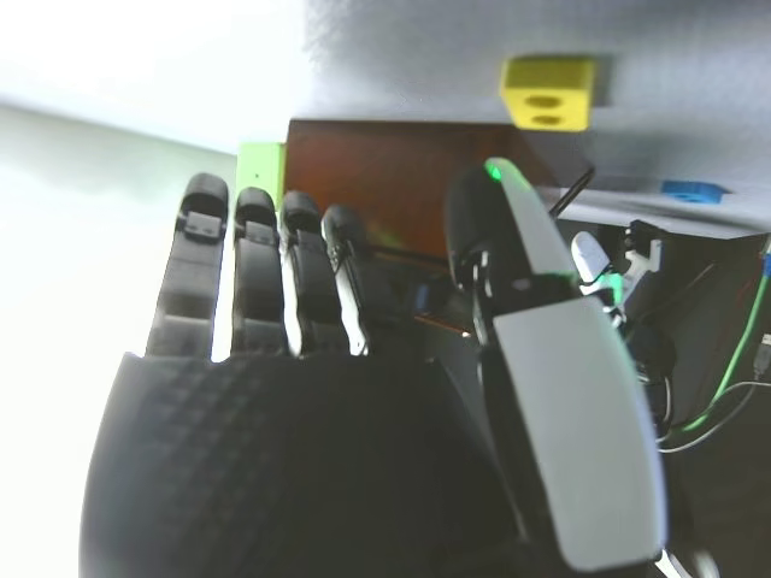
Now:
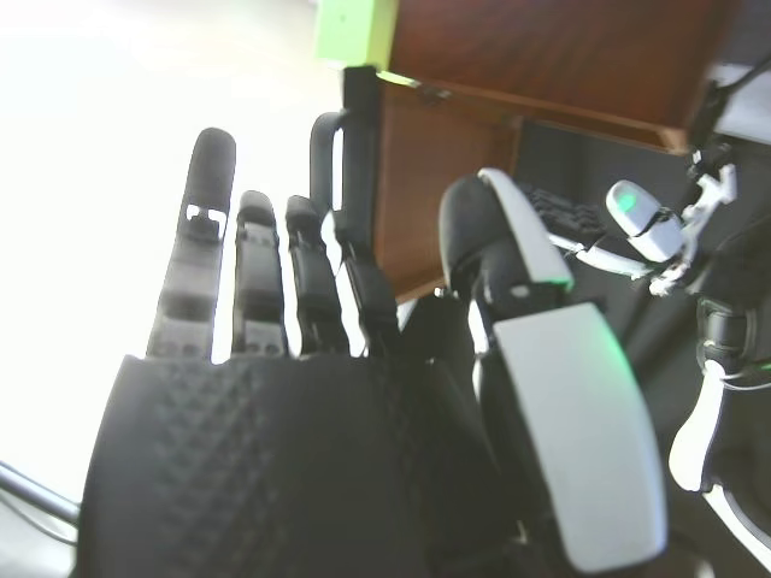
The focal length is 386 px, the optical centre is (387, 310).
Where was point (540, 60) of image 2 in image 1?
[382, 224]
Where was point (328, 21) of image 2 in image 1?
[247, 180]
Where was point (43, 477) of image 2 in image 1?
out of view
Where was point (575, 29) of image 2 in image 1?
[402, 203]
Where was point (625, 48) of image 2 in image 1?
[436, 214]
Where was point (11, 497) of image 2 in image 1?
out of view
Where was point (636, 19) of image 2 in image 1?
[440, 195]
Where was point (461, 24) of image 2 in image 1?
[328, 201]
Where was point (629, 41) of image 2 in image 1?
[438, 209]
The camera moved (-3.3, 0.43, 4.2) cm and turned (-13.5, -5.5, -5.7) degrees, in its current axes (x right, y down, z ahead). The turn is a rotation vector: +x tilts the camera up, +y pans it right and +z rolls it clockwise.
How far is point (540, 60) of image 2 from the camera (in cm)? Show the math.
Same point in image 1: (382, 224)
Lens distortion: too large to triangulate
Depth by eye ≈ 13.3 cm
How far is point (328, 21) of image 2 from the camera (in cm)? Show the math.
Same point in image 1: (247, 180)
Lens distortion: too large to triangulate
Depth by eye ≈ 25.2 cm
